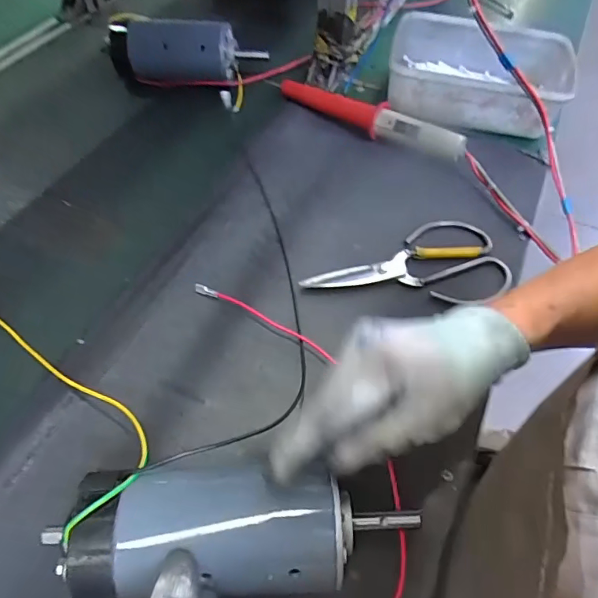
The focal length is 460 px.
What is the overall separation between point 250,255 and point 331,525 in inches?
10.70

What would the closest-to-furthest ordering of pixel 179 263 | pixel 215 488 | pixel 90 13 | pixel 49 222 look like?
pixel 215 488 < pixel 179 263 < pixel 49 222 < pixel 90 13

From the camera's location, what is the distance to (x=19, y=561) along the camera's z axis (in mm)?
309

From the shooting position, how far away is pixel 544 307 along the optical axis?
0.964ft

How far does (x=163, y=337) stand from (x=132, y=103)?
405 mm

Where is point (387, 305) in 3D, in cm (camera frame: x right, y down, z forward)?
(8.4, 0.6, 43.6)

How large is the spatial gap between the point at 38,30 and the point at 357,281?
0.726 meters

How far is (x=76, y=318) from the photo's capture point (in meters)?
0.424

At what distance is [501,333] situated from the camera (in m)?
0.273

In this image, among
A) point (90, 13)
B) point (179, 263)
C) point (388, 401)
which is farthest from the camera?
point (90, 13)

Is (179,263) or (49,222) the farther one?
(49,222)

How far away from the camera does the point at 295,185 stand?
1.713 feet

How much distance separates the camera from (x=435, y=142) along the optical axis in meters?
0.524

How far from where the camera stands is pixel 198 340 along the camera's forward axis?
410 millimetres

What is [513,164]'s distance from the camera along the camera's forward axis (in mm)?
574

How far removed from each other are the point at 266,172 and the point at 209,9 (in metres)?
0.594

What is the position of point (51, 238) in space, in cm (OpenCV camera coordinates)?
(-26.7, -6.6, 49.4)

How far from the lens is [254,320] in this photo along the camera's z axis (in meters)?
0.418

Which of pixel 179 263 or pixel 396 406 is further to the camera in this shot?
pixel 179 263

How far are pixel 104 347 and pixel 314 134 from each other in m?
0.361

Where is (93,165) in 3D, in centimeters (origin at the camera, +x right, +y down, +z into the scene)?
(-25.4, -16.6, 56.8)

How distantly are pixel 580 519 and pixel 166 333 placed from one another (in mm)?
331

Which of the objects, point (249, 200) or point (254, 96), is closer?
point (249, 200)
